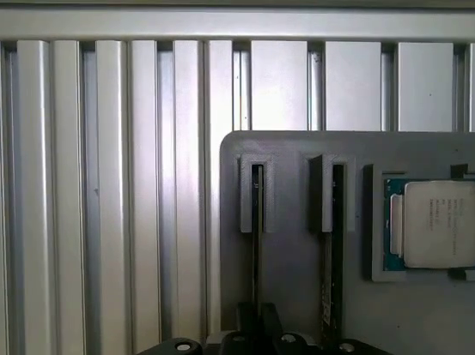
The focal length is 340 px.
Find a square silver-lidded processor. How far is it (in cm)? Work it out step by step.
Location: (441, 207)
Edge pixels: (441, 180), (441, 267)
Size in pixels = 267 - 180 = 87 px
Physical size ~ 4.2 cm
Depth = focal length * physical size / size in pixels = 340 * 4.2 / 87 = 16.4 cm
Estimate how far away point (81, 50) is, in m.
0.177
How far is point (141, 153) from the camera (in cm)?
17.8
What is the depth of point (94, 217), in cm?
17.9
